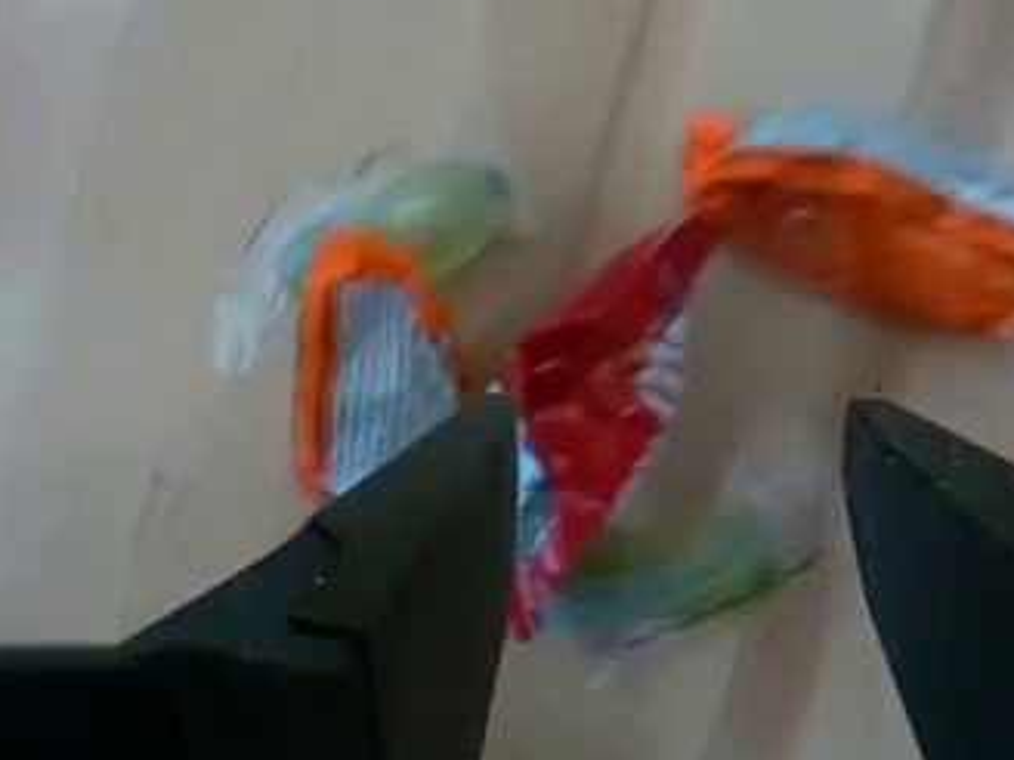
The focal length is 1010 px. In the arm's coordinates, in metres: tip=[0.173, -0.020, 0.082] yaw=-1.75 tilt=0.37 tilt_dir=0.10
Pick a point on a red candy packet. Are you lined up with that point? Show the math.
Red candy packet: pixel (595, 366)
Going straight down, the gripper lands at: (695, 364)
Gap right in the image ≈ -0.017 m
Gap up in the image ≈ 0.003 m
Image right, in the arm's axes = (cos(yaw), sin(yaw)) = (cos(-1.75), sin(-1.75)) = (-0.178, -0.984)
Image up, in the arm's axes = (-sin(yaw), cos(yaw)) = (0.984, -0.178)
Move = gap right · image right + gap up · image up = -0.017 · (-0.178, -0.984) + 0.003 · (0.984, -0.178) = (0.006, 0.016) m
New position = tip + move = (0.173, -0.020) + (0.006, 0.016) = (0.179, -0.004) m
Length of the move = √(0.006² + 0.016²) = 0.017 m
Lined up (within 0.02 m)? 0.017 < 0.02, so yes
